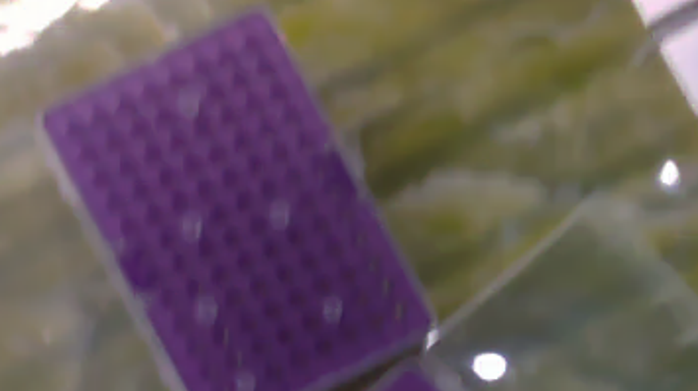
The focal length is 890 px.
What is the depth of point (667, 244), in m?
0.322
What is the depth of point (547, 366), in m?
0.319
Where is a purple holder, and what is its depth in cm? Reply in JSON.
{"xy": [262, 266], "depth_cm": 27.3}
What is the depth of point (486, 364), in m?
0.319
